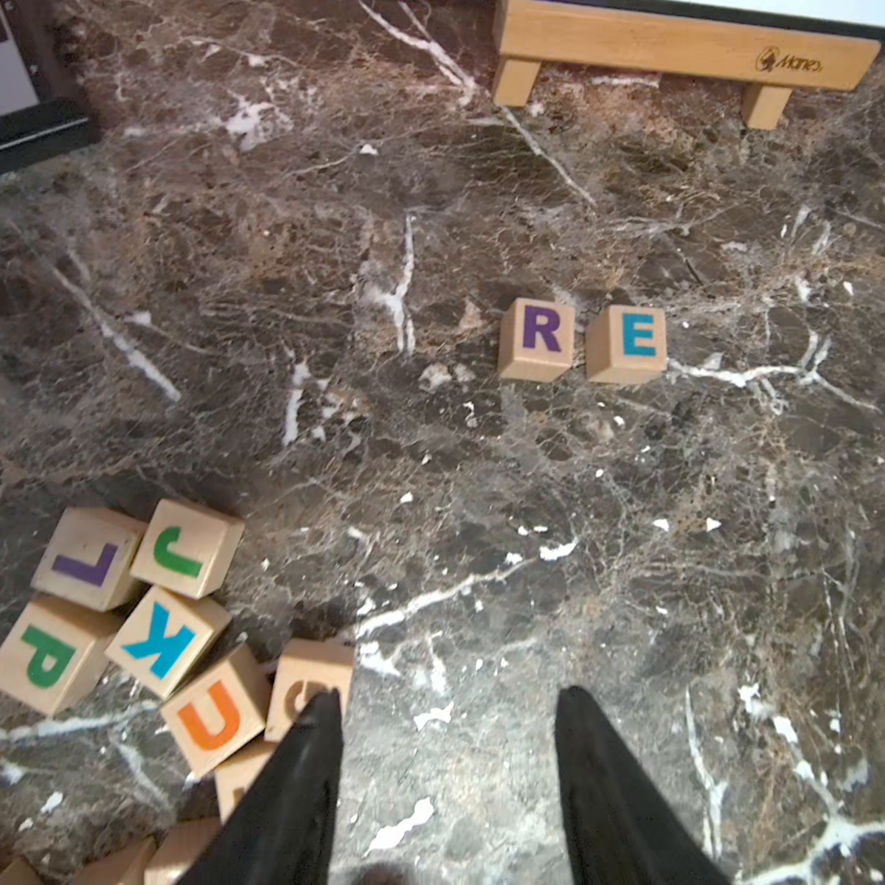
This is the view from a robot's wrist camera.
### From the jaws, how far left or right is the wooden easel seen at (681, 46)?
Roughly 4.6 in right for the wooden easel seen at (681, 46).

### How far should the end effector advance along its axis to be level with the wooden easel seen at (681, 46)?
Around 9.1 in forward.

